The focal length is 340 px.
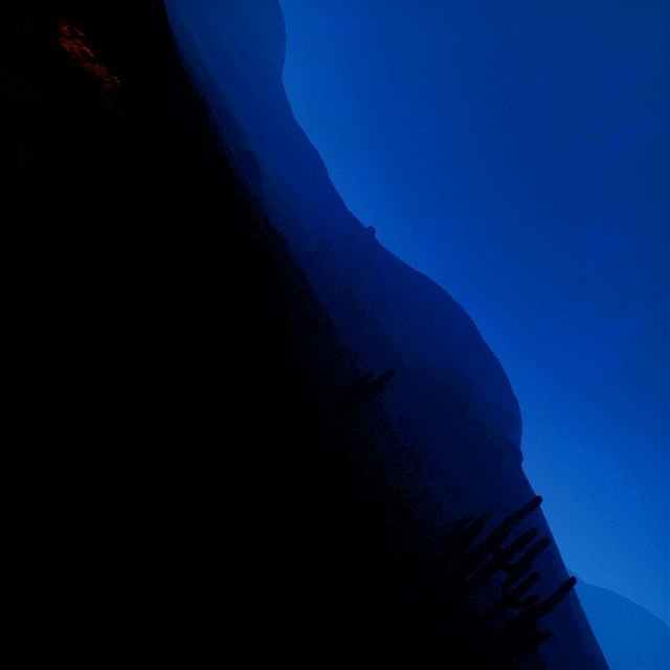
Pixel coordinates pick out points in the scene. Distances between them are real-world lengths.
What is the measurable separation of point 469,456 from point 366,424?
94.6 feet

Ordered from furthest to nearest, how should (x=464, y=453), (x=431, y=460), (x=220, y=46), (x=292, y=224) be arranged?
1. (x=220, y=46)
2. (x=292, y=224)
3. (x=464, y=453)
4. (x=431, y=460)

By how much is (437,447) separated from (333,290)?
30453mm

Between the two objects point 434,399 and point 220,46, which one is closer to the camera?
point 434,399

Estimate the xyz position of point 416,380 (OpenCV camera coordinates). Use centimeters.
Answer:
(1366, 767, 5641)

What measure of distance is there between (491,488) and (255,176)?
181ft

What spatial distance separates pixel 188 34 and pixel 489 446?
86260 millimetres

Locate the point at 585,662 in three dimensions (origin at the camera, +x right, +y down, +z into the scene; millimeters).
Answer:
(27645, 36072, 36938)

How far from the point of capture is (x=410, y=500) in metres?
24.8

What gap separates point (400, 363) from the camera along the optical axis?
57656 mm

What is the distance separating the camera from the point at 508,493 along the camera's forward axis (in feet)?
160

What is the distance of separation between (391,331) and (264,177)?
3982 centimetres

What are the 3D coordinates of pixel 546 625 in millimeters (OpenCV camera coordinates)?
(21595, 29593, 34125)

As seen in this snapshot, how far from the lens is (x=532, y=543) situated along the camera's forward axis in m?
41.2

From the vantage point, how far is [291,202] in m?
78.1

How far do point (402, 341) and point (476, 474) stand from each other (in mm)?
29735

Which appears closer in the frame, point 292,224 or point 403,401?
point 403,401

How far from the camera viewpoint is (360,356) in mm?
49500

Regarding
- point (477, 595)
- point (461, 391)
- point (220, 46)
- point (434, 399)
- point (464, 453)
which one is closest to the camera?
point (477, 595)

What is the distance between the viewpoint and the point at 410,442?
42594 millimetres

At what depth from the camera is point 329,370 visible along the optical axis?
25.2m

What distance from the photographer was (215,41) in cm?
7662
